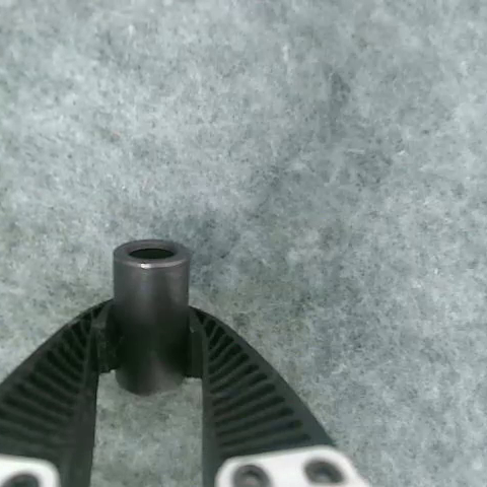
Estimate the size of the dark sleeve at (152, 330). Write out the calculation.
Actual size ≈ 3.9 cm
Opposite edges: (152, 239), (152, 394)
Size in pixels = 394 − 239 = 155 px
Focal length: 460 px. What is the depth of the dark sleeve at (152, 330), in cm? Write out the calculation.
Distance = focal length × actual size ÷ size in pixels = 460 × 3.9 ÷ 155 = 11.6 cm
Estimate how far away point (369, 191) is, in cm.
15.1
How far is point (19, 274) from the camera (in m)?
0.130
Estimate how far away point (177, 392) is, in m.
0.135
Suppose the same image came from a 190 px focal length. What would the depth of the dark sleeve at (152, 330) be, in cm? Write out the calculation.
Distance = focal length × actual size ÷ size in pixels = 190 × 3.9 ÷ 155 = 4.8 cm
